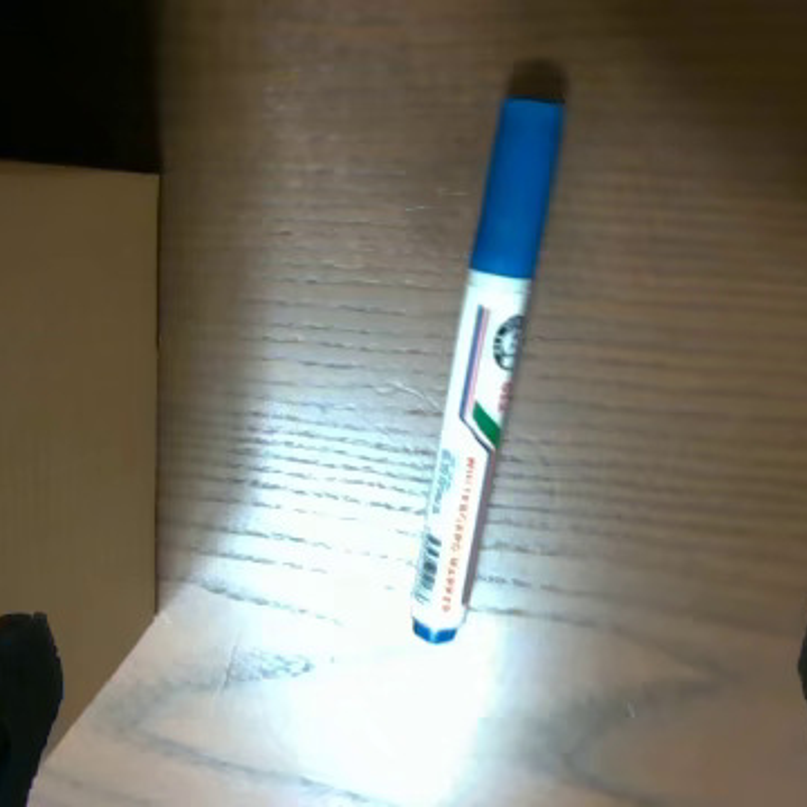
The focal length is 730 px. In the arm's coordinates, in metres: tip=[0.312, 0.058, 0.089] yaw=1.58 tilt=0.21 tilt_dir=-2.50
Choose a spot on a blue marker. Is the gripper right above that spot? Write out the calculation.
Blue marker: at (532, 119)
Spot straight below the gripper: (447, 448)
Gap right in the picture ~ 0.018 m
Gap up in the picture ~ 0.078 m
Picture right, in the arm's axes = (cos(yaw), sin(yaw)) = (cos(1.58), sin(1.58)) = (-0.009, 1.000)
Picture up, in the arm's axes = (-sin(yaw), cos(yaw)) = (-1.000, -0.009)
Move = gap right * picture right + gap up * picture up = 0.018 * (-0.009, 1.000) + 0.078 * (-1.000, -0.009) = (-0.078, 0.017) m
New position = tip + move = (0.312, 0.058) + (-0.078, 0.017) = (0.234, 0.075) m
Length of the move = sqrt((-0.078)**2 + 0.017**2) = 0.080 m
Lined up (within 0.02 m)? 0.080 >= 0.02, so no
